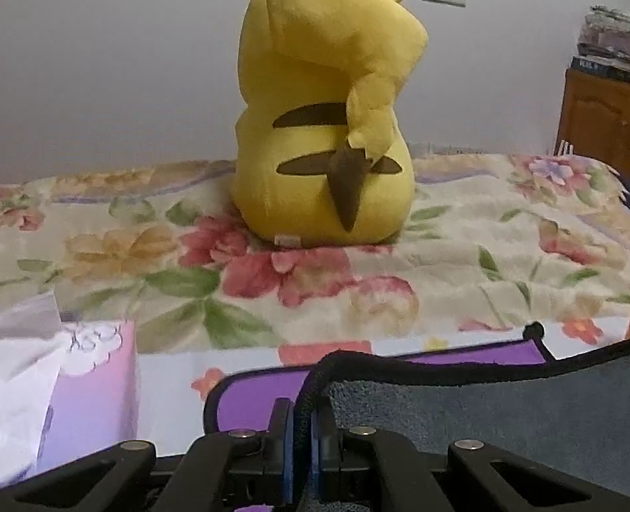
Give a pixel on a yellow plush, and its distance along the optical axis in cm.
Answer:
(324, 102), 55.3 cm

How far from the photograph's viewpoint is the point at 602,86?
1.51m

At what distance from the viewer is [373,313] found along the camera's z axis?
486 millimetres

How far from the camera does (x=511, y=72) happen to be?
1.66 m

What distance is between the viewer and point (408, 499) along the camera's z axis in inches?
2.81

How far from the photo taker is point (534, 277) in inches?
22.62

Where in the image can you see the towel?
(531, 420)

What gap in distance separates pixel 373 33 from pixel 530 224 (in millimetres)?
411

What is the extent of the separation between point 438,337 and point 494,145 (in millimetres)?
1576

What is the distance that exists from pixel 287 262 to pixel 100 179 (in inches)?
16.57

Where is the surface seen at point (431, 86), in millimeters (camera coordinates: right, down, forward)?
(409, -603, 1630)

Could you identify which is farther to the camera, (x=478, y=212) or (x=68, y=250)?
(x=478, y=212)

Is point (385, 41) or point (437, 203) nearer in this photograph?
point (385, 41)

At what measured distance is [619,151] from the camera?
147.4cm

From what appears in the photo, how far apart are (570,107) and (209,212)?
165.1 cm

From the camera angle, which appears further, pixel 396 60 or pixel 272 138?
pixel 272 138

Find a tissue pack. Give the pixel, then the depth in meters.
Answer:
(37, 400), 0.224 meters

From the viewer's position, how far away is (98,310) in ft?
1.50

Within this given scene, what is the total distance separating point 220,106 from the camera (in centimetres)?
148.0

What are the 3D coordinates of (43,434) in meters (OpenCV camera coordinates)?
(-0.137, 0.087, 0.207)
